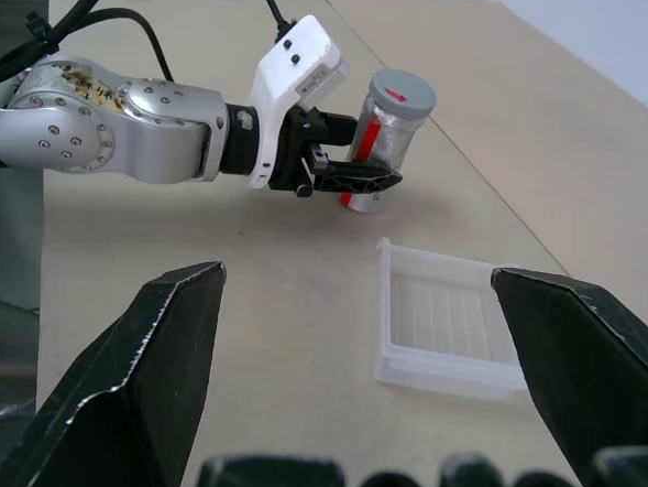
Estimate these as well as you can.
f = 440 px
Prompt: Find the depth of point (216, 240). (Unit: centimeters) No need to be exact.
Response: 33

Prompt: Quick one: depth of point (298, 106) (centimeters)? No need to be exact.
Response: 28

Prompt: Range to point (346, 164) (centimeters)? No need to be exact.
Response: 32

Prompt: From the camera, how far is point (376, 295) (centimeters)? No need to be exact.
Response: 33

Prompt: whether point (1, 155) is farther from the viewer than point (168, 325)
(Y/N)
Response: Y

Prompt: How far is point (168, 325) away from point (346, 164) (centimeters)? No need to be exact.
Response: 26

